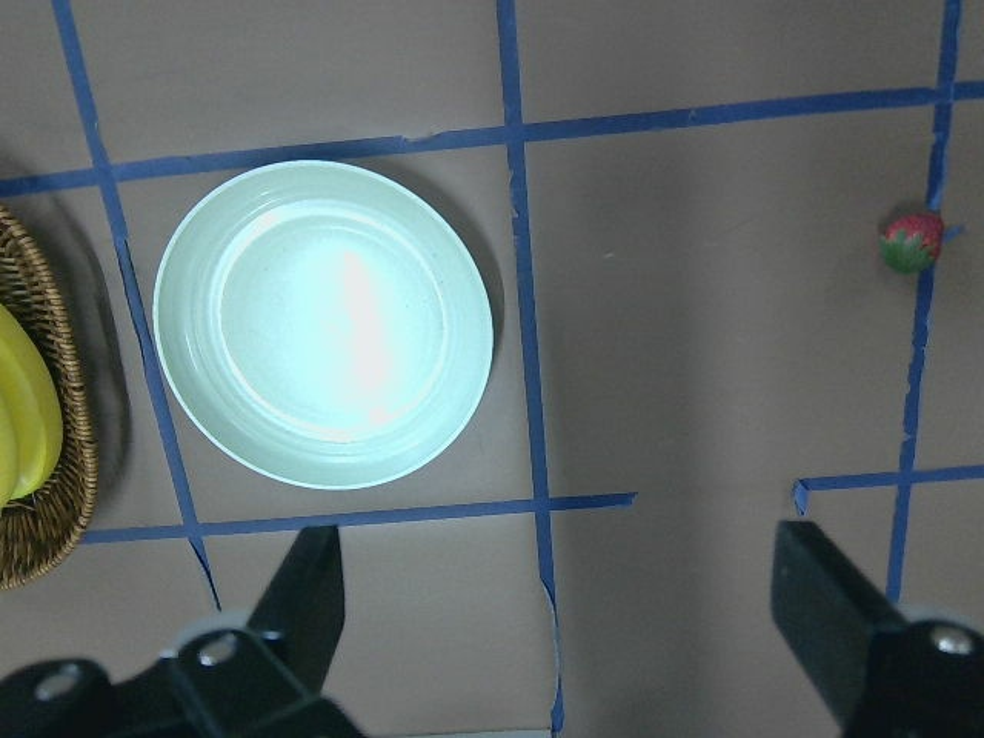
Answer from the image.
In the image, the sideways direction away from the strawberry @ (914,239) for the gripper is left.
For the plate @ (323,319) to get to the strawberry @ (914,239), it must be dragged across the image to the right.
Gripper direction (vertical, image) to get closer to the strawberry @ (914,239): up.
